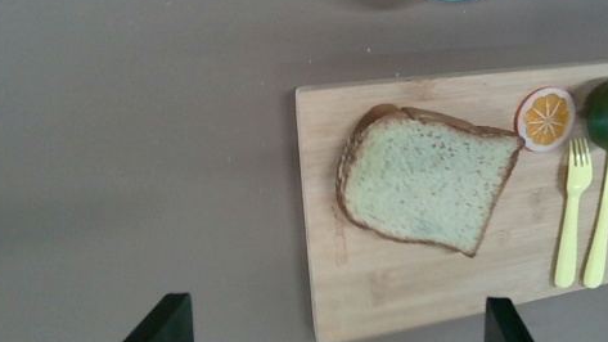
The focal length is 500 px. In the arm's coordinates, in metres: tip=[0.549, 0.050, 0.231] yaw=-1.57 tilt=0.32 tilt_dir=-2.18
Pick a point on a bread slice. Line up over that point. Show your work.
Bread slice: at (422, 176)
Spot straight below the gripper: (277, 118)
Offset right in the image ≈ 0.109 m
Offset up in the image ≈ -0.050 m
Image right, in the arm's axes = (cos(yaw), sin(yaw)) = (cos(-1.57), sin(-1.57)) = (0.001, -1.000)
Image up, in the arm's axes = (-sin(yaw), cos(yaw)) = (1.000, 0.001)
Move = offset right * image right + offset up * image up = 0.109 * (0.001, -1.000) + (-0.050) * (1.000, 0.001) = (-0.050, -0.109) m
Goal = tip + move = (0.549, 0.050) + (-0.050, -0.109) = (0.499, -0.059) m
Length of the move = sqrt((-0.050)^2 + (-0.109)^2) = 0.120 m
Lined up before moving (within 0.02 m)? 0.120 >= 0.02, so no
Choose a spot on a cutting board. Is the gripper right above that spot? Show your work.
Cutting board: at (377, 286)
Spot straight below the gripper: (277, 118)
Offset right in the image ≈ 0.077 m
Offset up in the image ≈ -0.159 m
Image right, in the arm's axes = (cos(yaw), sin(yaw)) = (cos(-1.57), sin(-1.57)) = (0.001, -1.000)
Image up, in the arm's axes = (-sin(yaw), cos(yaw)) = (1.000, 0.001)
Move = offset right * image right + offset up * image up = 0.077 * (0.001, -1.000) + (-0.159) * (1.000, 0.001) = (-0.159, -0.077) m
Goal = tip + move = (0.549, 0.050) + (-0.159, -0.077) = (0.390, -0.027) m
Length of the move = sqrt((-0.159)^2 + (-0.077)^2) = 0.177 m
Lined up (within 0.02 m)? 0.177 >= 0.02, so no
